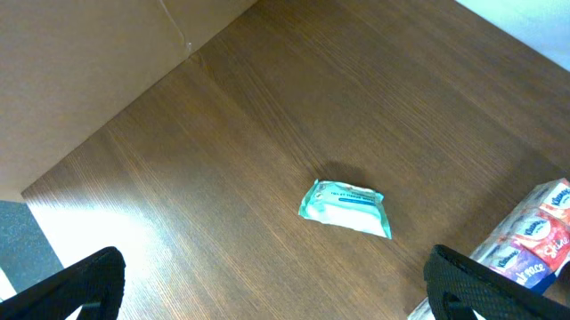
End to end, the teal wipes packet spans about 11.2 cm.
Measured across, the teal wipes packet comes to 5.9 cm.
The picture puts the teal wipes packet at a depth of 38.8 cm.
